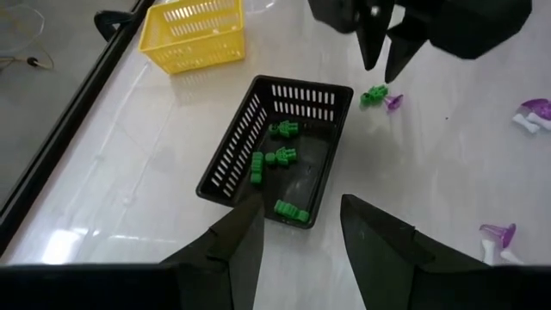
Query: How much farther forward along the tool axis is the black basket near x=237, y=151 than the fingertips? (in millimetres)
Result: To be level with the black basket near x=237, y=151, the gripper must still advance 184 millimetres.
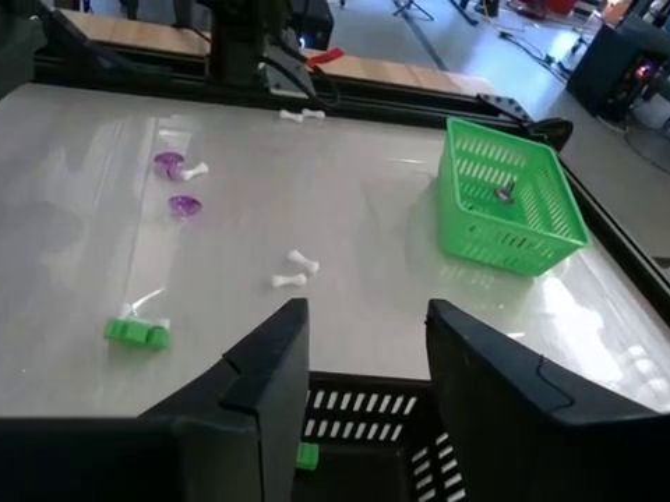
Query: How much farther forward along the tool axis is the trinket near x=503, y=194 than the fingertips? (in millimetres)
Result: To be level with the trinket near x=503, y=194, the gripper must still advance 363 millimetres.
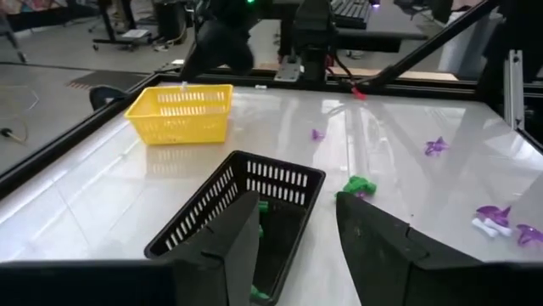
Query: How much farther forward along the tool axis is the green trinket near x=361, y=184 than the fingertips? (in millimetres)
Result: To be level with the green trinket near x=361, y=184, the gripper must still advance 208 millimetres.
